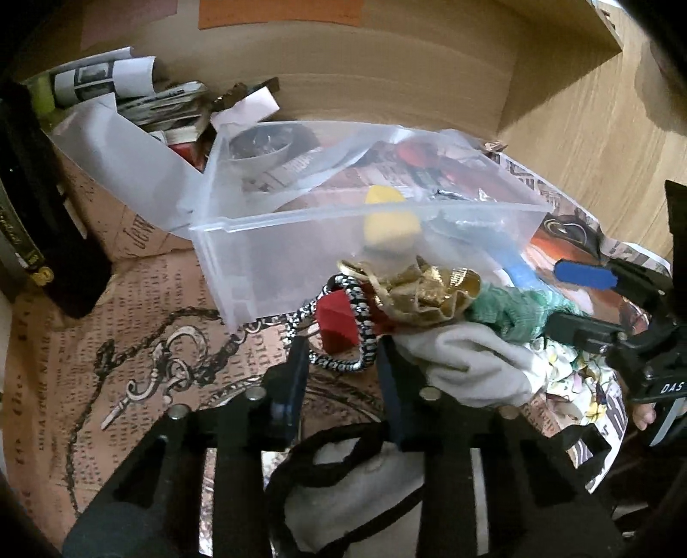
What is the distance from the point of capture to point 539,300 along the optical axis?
115mm

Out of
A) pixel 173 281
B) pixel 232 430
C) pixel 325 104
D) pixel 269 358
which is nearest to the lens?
pixel 232 430

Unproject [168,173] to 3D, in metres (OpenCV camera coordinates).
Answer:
(-0.159, -0.094, 0.188)

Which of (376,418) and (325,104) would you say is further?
(325,104)

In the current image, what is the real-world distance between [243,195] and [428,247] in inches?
7.04

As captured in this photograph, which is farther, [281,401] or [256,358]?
[256,358]

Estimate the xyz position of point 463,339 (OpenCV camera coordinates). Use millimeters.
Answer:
(52, 27, 104)

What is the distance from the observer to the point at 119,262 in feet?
0.56

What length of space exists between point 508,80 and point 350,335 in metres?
0.54

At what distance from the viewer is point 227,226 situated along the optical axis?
0.09 metres

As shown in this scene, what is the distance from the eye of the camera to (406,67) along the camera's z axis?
0.948 ft

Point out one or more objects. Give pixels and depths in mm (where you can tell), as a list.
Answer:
- gold scrunchie (425, 286): 116 mm
- white cloth (477, 361): 99 mm
- green mesh cloth (511, 307)
- red block (337, 320): 131 mm
- black-and-white braided scrunchie (365, 318): 107 mm
- yellow sponge (389, 219): 122 mm

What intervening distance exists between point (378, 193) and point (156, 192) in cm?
19.4

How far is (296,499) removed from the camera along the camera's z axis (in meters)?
0.07

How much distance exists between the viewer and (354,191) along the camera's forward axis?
27.2 centimetres

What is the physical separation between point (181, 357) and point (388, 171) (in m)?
0.30

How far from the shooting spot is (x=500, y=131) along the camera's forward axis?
0.40 m

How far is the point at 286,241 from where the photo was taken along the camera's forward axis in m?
0.11
